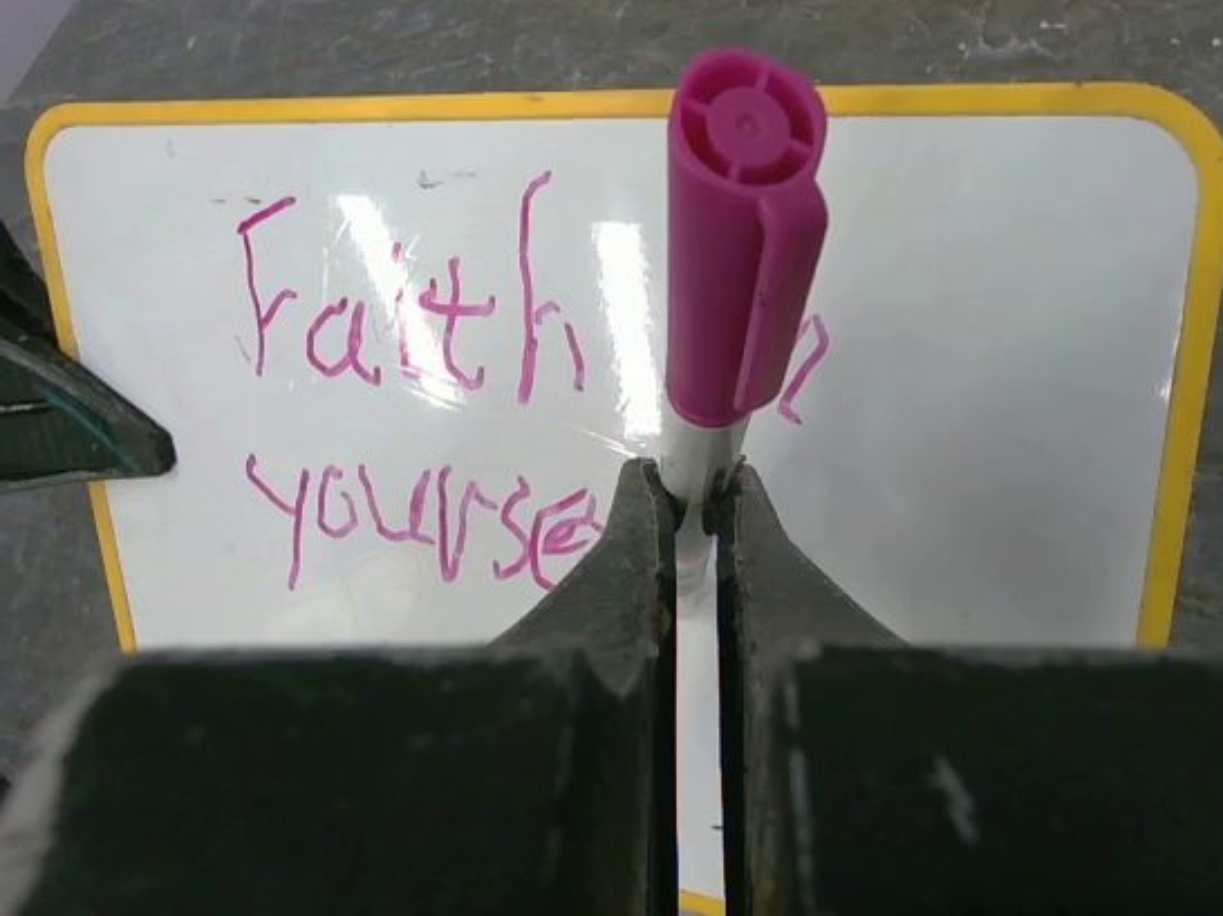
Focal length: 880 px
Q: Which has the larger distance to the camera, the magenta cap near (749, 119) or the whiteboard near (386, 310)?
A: whiteboard
